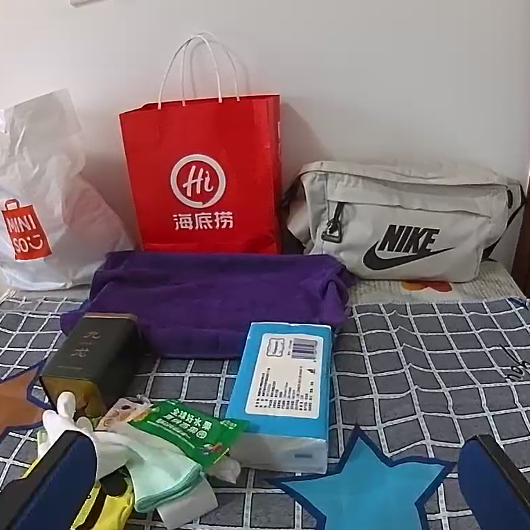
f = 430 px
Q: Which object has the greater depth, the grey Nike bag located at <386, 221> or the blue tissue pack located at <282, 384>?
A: The grey Nike bag
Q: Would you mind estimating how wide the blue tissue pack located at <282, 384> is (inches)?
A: Approximately 4 inches
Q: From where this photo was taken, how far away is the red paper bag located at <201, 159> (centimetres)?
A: Approximately 60 centimetres
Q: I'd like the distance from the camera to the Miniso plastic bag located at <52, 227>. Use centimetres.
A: Approximately 57 centimetres
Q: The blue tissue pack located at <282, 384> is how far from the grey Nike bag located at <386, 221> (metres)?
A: Approximately 0.34 metres
